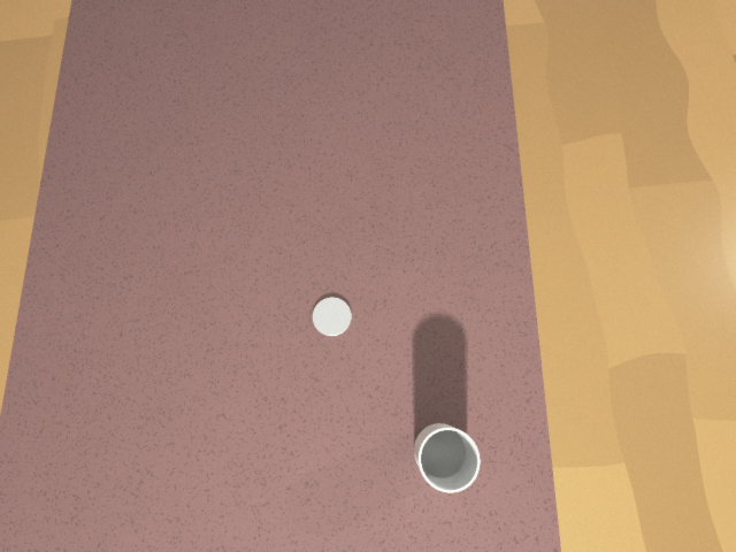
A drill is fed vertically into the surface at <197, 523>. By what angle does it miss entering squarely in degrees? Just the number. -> 0
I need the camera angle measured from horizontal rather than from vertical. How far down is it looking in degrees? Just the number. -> 76
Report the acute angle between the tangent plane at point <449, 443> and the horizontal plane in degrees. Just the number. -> 0
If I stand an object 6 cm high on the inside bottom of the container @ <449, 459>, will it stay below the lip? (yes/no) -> No
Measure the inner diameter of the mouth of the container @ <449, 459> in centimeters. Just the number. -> 3
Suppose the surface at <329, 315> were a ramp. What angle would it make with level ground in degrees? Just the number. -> 0
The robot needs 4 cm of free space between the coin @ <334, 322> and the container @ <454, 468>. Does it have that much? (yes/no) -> Yes
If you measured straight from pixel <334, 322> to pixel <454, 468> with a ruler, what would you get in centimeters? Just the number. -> 12
